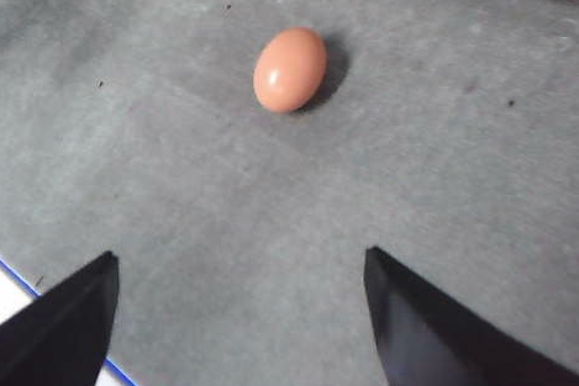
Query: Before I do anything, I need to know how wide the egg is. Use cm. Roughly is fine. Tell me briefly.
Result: 4 cm, roughly.
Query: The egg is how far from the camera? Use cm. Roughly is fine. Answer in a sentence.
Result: The egg sits about 34 cm away.
